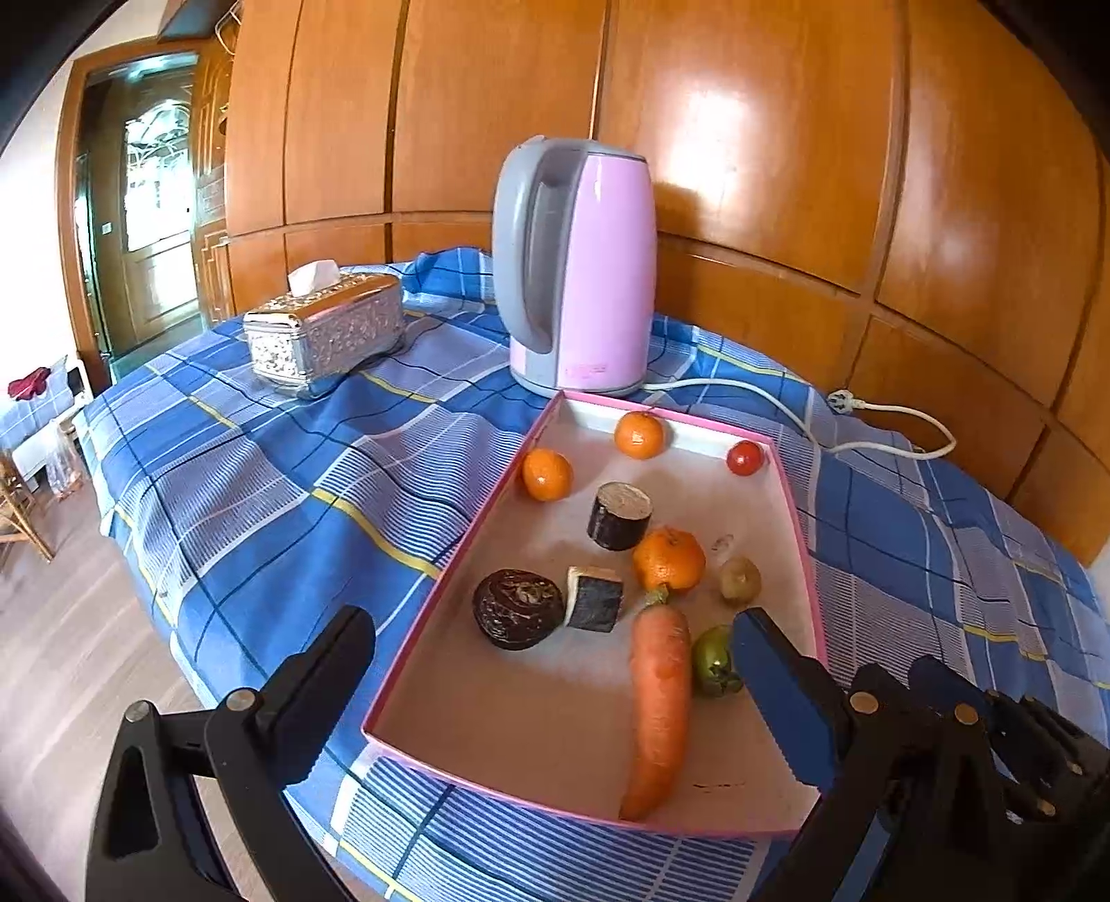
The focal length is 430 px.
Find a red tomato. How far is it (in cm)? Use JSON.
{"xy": [744, 458], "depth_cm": 31.5}
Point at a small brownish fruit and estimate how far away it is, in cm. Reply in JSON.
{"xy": [739, 578], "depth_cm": 21.6}
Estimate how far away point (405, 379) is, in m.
0.43
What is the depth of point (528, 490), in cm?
27.4
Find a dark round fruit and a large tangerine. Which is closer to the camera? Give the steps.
Dark round fruit: at (517, 608), depth ≈ 18.8 cm
Large tangerine: at (668, 559), depth ≈ 21.1 cm
Depths: 18.8 < 21.1
Closer: dark round fruit
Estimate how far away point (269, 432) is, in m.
0.33
